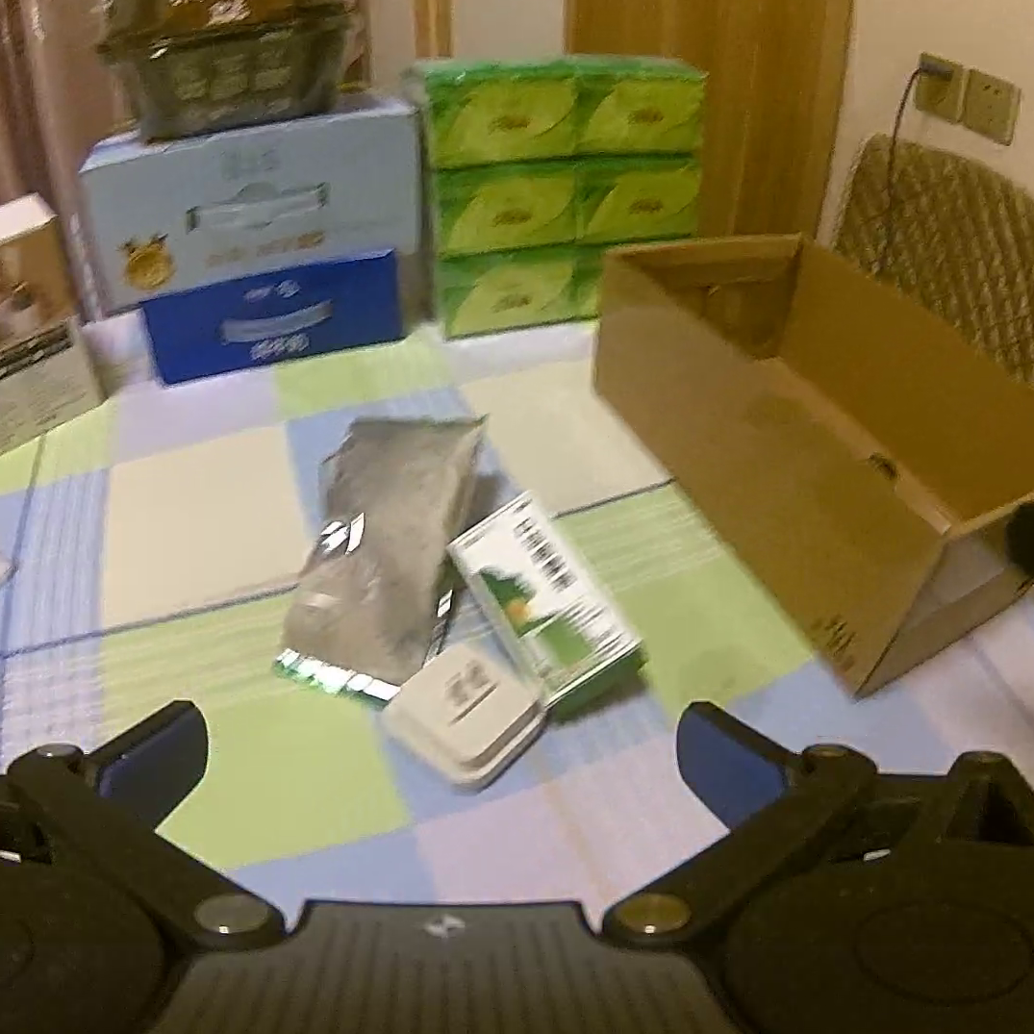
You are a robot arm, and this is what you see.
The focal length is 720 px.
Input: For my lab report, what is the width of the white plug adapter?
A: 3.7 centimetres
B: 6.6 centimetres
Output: B
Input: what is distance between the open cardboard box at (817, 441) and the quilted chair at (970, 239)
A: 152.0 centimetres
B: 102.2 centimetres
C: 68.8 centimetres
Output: C
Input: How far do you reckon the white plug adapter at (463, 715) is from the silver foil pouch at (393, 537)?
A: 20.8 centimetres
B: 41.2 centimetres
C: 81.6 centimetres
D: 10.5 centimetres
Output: D
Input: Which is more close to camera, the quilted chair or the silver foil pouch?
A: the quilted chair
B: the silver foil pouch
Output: B
